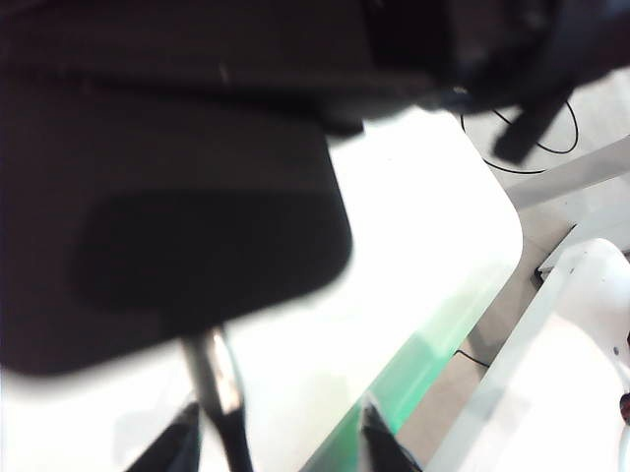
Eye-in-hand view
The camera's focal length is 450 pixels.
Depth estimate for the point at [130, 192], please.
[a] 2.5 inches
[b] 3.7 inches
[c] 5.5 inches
b
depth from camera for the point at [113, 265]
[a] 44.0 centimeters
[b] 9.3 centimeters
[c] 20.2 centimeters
b
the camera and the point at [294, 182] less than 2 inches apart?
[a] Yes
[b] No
b
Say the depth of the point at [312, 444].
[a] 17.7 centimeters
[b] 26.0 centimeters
b
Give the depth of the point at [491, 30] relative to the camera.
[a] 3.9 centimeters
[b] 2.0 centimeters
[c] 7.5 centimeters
c
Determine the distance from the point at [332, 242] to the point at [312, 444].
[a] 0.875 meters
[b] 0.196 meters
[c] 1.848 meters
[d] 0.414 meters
b
